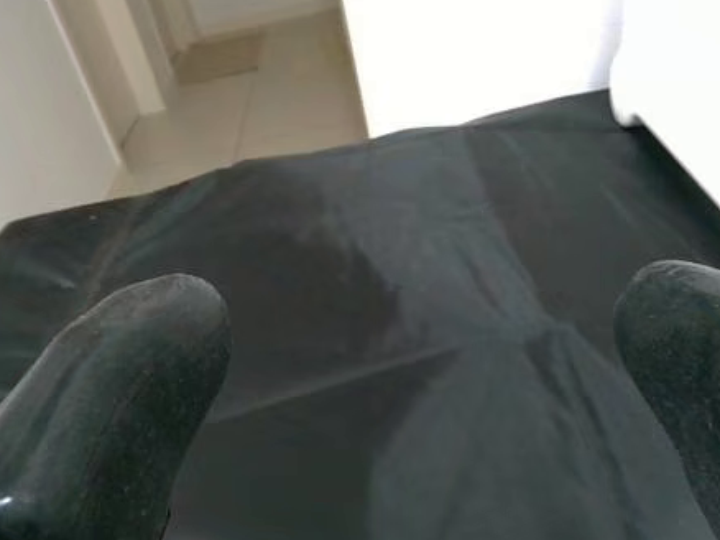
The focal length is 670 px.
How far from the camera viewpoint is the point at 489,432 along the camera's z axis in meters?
0.268

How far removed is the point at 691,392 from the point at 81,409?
71 mm

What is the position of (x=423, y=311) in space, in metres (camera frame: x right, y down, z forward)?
(0.033, 0.021, 0.339)

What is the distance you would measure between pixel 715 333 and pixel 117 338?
0.069 m

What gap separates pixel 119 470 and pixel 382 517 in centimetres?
19.5

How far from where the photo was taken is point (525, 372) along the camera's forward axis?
0.291 m

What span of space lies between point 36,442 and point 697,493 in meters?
0.077

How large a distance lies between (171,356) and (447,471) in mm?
197

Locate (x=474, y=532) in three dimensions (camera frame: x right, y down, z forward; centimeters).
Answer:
(4.1, 9.3, 23.5)

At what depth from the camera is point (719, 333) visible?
0.249 ft

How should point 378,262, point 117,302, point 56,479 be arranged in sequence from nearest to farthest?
point 56,479 → point 117,302 → point 378,262

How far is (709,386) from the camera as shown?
78 mm

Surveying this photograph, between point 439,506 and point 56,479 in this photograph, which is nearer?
point 56,479

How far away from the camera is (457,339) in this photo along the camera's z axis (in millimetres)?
317

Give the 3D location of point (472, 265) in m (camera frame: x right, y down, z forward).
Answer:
(0.062, -0.002, 0.363)

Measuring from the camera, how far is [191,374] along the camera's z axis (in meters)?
0.087

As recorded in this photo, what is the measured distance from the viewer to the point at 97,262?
43.6 cm

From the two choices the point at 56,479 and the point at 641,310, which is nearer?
the point at 56,479

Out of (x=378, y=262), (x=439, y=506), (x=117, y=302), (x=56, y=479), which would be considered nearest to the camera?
(x=56, y=479)

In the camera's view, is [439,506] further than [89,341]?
Yes

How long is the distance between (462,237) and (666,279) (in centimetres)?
29.6

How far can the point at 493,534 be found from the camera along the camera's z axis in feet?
0.763

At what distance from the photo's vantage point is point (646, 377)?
0.094m
